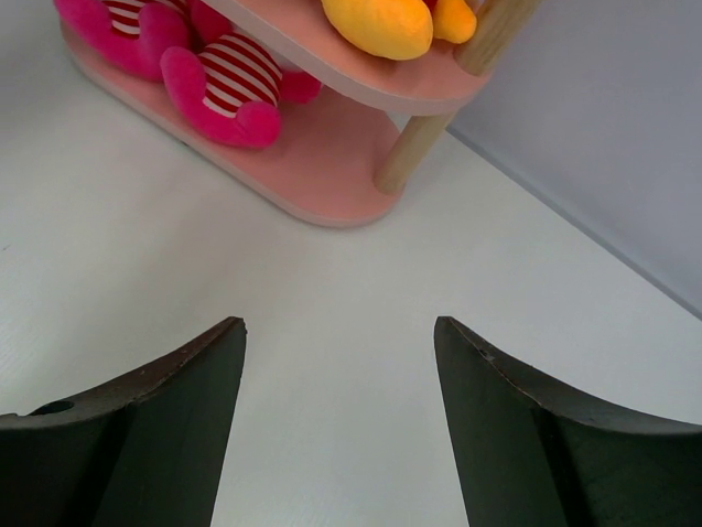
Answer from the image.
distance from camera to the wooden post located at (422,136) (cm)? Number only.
37.4
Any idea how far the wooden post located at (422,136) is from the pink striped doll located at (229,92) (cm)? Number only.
17.3
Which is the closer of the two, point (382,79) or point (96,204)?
point (382,79)
